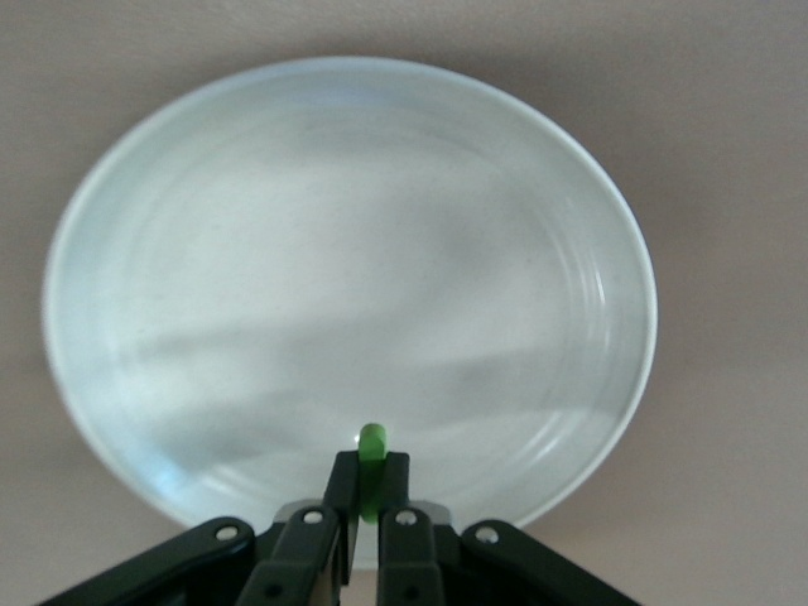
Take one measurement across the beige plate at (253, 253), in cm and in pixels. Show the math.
Real size ≈ 18.5 cm
Edge pixels: (44, 292), (655, 292)
Apparent size = 655 − 44 = 611 px
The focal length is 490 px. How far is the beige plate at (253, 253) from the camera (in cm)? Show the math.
Distance = focal length × real size / apparent size = 490 × 18.5 / 611 = 14.8 cm
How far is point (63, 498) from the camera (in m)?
0.22
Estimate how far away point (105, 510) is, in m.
0.22
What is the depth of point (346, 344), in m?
0.18
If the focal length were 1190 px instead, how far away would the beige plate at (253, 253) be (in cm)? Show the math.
Distance = focal length × real size / apparent size = 1190 × 18.5 / 611 = 36.0 cm
